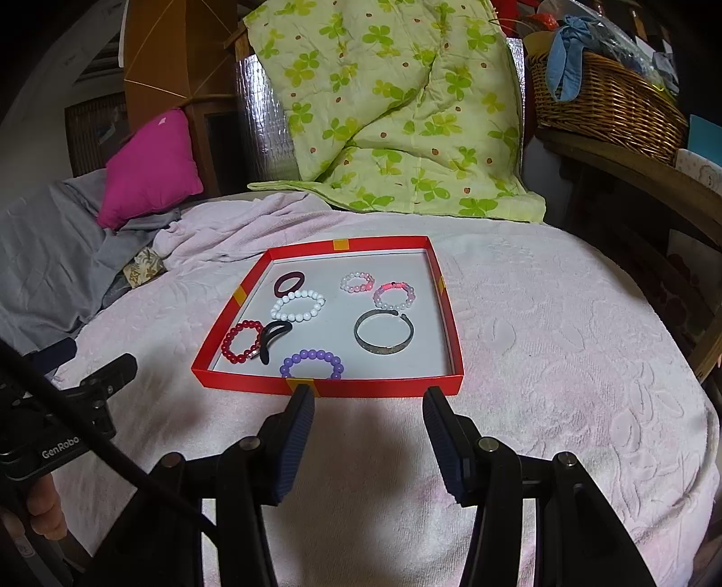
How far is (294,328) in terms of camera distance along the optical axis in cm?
31.5

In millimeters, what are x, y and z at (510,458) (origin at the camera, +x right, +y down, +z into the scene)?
(43, 42, 67)

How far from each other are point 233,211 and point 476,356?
0.598 m

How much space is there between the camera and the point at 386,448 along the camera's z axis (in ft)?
0.670

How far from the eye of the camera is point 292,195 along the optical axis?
1.844 ft

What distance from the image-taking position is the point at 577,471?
5.6 centimetres

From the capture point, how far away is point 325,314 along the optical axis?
0.329 m

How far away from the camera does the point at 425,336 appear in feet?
0.949

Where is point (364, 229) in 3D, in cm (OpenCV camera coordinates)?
(-0.4, -18.3, 55.0)

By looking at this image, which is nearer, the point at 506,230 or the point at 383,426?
the point at 383,426

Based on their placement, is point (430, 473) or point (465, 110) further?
point (465, 110)

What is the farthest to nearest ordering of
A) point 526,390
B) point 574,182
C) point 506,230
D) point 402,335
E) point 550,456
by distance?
point 574,182, point 506,230, point 402,335, point 526,390, point 550,456

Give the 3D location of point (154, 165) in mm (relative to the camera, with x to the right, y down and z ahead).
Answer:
(-626, -451, 546)

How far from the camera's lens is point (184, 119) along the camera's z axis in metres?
0.574

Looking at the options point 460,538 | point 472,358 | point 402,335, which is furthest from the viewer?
point 402,335

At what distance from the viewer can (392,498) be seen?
17.1 centimetres

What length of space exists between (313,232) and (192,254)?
300 mm

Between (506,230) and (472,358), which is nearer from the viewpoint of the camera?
(472,358)

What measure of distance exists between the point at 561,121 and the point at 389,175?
0.499 meters

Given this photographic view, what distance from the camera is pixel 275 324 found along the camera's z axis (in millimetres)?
315

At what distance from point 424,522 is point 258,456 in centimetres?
15.0

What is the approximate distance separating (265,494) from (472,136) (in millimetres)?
891

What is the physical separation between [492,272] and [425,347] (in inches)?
7.81
